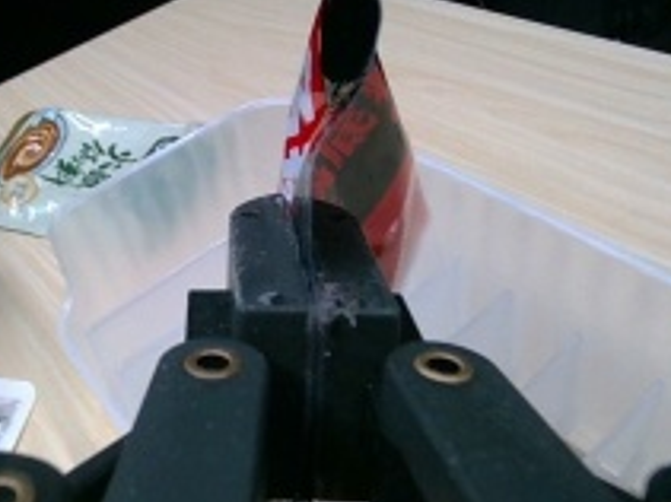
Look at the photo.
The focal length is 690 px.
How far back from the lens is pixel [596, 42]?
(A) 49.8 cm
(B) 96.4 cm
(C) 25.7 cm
(A) 49.8 cm
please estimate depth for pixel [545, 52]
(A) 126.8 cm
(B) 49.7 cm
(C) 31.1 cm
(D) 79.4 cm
(B) 49.7 cm
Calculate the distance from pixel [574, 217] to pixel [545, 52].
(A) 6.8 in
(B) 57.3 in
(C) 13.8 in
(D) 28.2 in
(A) 6.8 in
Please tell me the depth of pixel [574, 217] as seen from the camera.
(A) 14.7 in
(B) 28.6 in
(A) 14.7 in
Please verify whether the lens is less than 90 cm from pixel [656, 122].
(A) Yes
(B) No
(A) Yes
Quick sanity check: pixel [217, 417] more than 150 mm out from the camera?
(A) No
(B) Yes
(A) No
